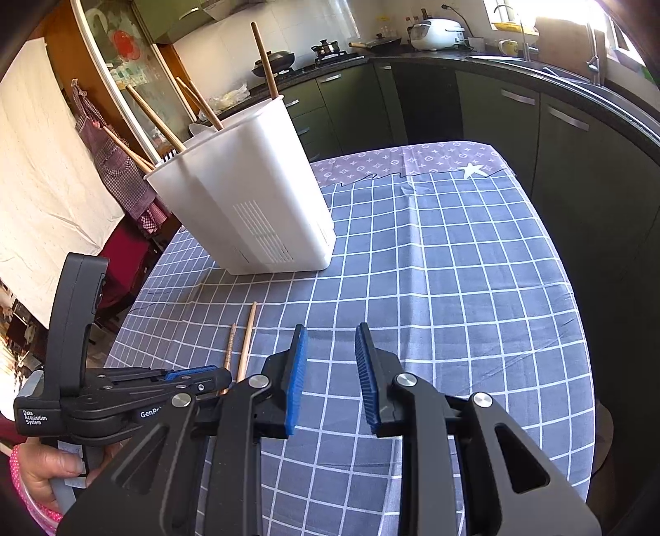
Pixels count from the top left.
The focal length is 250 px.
the depth at point 323,346?
A. 12.7 centimeters
B. 19.8 centimeters
C. 8.1 centimeters
D. 30.8 centimeters
Answer:
B
the depth at point 272,284?
A. 26.1 centimeters
B. 14.4 centimeters
Answer:
A
the depth at point 421,244?
A. 11.0 centimeters
B. 22.8 centimeters
Answer:
B
